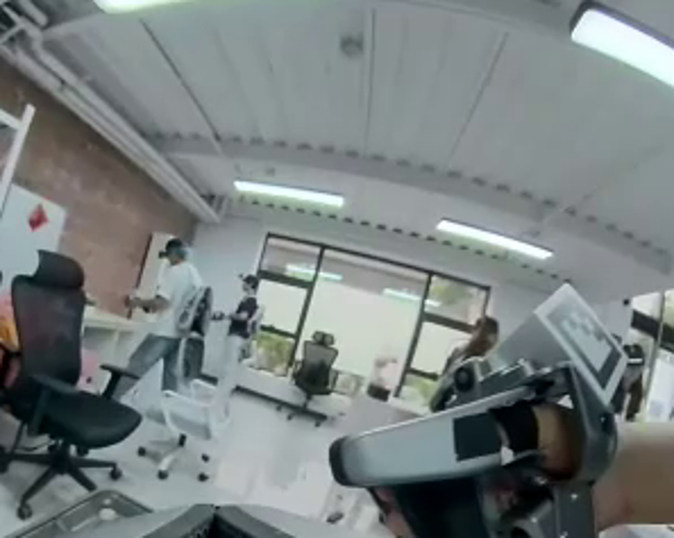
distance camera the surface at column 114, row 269 around 10.9 ft
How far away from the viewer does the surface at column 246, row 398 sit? around 15.0 ft
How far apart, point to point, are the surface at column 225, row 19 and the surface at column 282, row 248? around 12.3 ft
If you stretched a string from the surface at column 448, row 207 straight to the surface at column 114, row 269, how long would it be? around 12.6 ft
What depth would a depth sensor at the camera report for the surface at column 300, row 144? around 11.4 ft
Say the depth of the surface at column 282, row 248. around 18.1 ft
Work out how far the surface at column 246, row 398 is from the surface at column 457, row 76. around 14.3 ft
